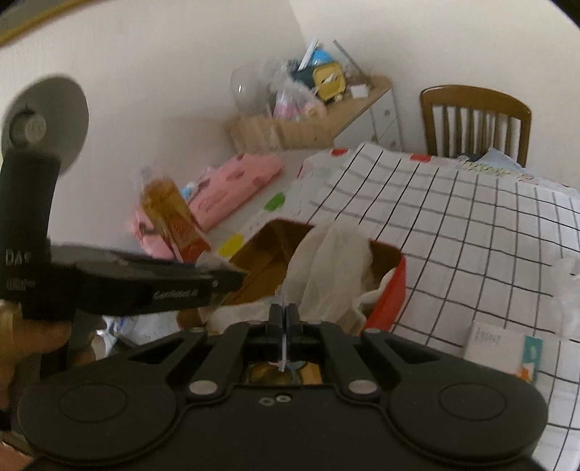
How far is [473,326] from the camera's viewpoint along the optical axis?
198 millimetres

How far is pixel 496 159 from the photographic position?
677 millimetres

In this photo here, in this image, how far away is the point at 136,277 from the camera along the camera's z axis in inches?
4.62

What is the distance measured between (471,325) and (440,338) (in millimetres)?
35

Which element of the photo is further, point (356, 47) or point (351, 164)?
point (356, 47)

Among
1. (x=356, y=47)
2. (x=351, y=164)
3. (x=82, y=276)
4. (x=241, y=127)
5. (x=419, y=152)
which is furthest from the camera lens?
(x=419, y=152)

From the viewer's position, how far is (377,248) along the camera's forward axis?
26.1cm

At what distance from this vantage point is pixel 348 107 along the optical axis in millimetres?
755

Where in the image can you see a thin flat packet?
(284, 349)

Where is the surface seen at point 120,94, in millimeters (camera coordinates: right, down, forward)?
(-418, -388, 507)

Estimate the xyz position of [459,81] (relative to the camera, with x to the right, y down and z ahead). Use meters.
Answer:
(0.665, -0.633, 0.720)

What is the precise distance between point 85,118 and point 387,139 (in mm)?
952

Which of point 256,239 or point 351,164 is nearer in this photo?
point 256,239

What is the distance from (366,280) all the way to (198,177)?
0.651 meters

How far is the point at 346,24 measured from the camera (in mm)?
802

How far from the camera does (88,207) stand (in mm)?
525

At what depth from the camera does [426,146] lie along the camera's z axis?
0.979 metres

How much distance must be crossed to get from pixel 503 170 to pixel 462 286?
28.7 cm
